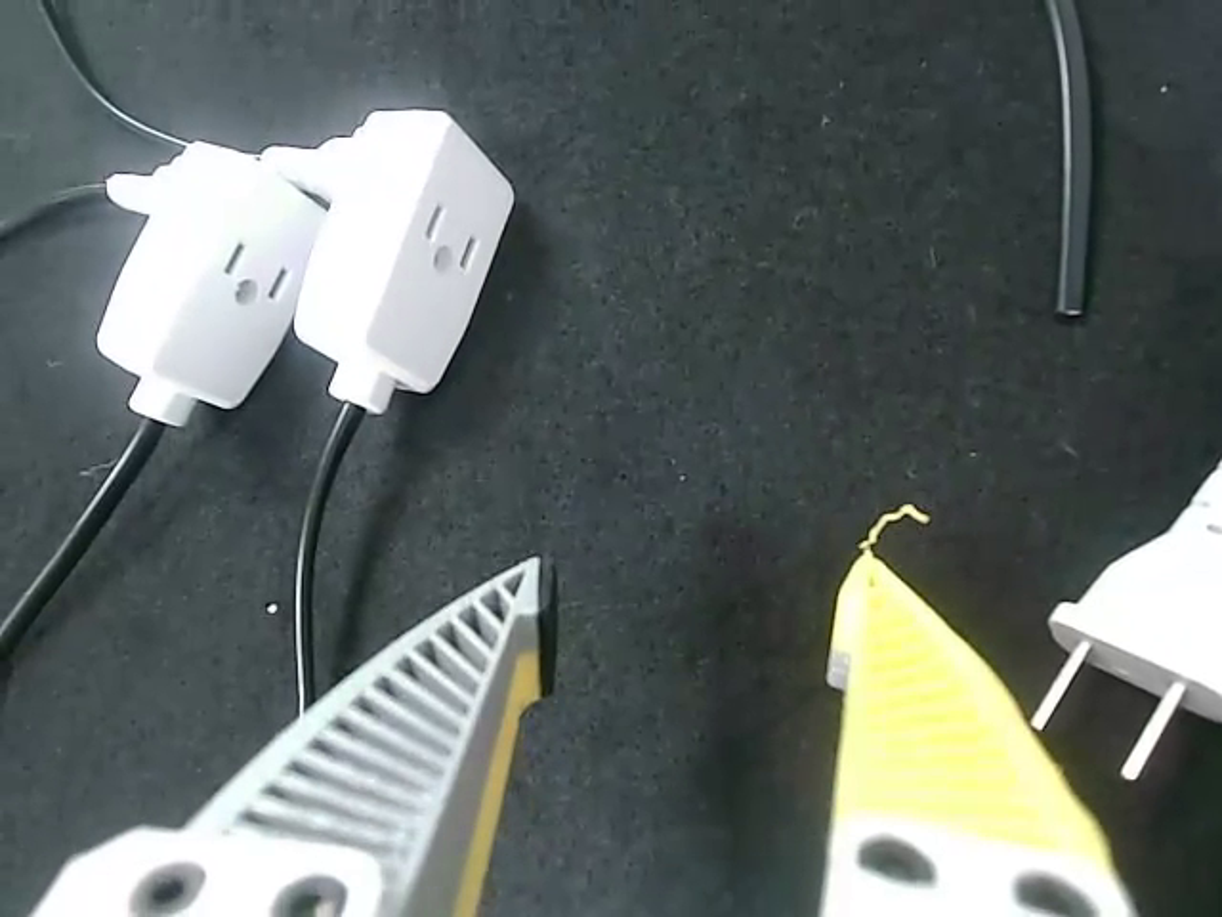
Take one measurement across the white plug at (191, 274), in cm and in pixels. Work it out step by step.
Real size ≈ 5.7 cm
Opposite edges: (148, 416), (230, 149)
Size in the image = √((230 − 148)² + (416 − 149)²) = 279 px
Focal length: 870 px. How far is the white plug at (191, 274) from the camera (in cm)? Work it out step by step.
Distance = focal length × real size / size in the image = 870 × 5.7 / 279 = 17.8 cm
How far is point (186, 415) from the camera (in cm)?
18.7
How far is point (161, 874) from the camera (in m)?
0.072
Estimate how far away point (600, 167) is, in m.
0.186
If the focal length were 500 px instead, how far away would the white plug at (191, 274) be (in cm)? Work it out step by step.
Distance = focal length × real size / size in the image = 500 × 5.7 / 279 = 10.2 cm
